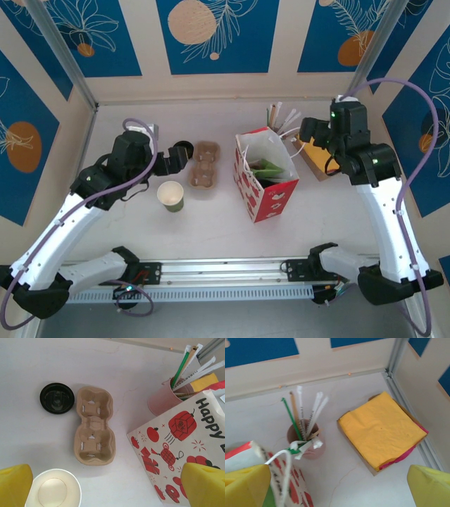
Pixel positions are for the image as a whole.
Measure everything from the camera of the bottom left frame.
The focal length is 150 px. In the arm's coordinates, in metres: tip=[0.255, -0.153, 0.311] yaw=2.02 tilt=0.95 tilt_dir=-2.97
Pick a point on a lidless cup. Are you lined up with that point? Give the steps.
Lidless cup: pixel (53, 491)
Going straight down, the gripper lands at: (62, 483)
Error right in the image ≈ -0.016 m
Error up in the image ≈ -0.018 m
Image right, in the arm's axes = (cos(yaw), sin(yaw)) = (cos(2.02), sin(2.02)) = (-0.434, 0.901)
Image up, in the arm's axes = (-sin(yaw), cos(yaw)) = (-0.901, -0.434)
Move = error right × image right + error up × image up = -0.016 × (-0.434, 0.901) + (-0.018) × (-0.901, -0.434) = (0.023, -0.007) m
Goal = tip + move = (0.255, -0.153) + (0.023, -0.007) = (0.278, -0.160) m
Length of the move = √(0.023² + (-0.007)²) = 0.024 m
Lined up (within 0.02 m)? 0.024 ≥ 0.02, so no
